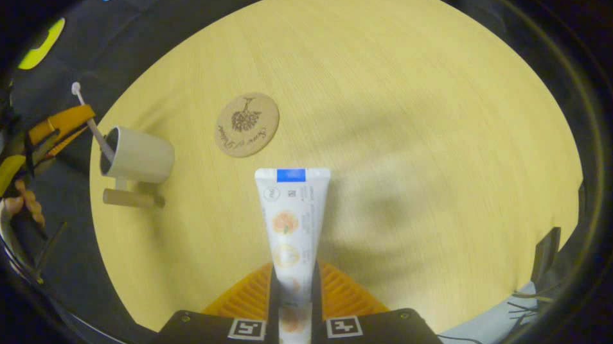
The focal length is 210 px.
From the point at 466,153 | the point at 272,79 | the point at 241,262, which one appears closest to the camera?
the point at 466,153

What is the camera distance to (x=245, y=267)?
210 millimetres

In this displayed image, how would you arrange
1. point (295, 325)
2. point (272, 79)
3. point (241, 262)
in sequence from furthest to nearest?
point (272, 79) > point (241, 262) > point (295, 325)

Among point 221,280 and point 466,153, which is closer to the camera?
point 466,153

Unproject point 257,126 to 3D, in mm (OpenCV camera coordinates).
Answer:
(-58, -61, 235)

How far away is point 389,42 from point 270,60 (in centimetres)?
17.1

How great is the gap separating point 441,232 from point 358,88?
19.4cm

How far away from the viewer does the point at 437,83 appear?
0.185 m

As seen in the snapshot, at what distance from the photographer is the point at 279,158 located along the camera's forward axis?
0.224 metres

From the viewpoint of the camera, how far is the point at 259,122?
0.235 m

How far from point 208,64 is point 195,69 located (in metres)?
0.037

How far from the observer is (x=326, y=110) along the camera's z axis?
0.218 meters

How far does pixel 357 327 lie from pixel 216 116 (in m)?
0.301

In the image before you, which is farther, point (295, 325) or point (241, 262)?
point (241, 262)

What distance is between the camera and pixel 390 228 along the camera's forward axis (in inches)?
6.99

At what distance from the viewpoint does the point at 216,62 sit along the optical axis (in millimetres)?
296

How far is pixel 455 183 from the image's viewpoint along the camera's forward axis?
6.52 inches

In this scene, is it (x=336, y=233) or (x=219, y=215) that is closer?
(x=336, y=233)

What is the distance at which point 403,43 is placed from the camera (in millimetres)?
205

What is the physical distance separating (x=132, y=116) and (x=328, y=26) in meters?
0.492

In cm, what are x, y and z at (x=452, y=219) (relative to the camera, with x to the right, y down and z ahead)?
(14.4, 5.0, 16.0)

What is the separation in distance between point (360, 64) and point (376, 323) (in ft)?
0.896

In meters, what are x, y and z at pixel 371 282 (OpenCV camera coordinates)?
(0.067, 0.123, 0.171)
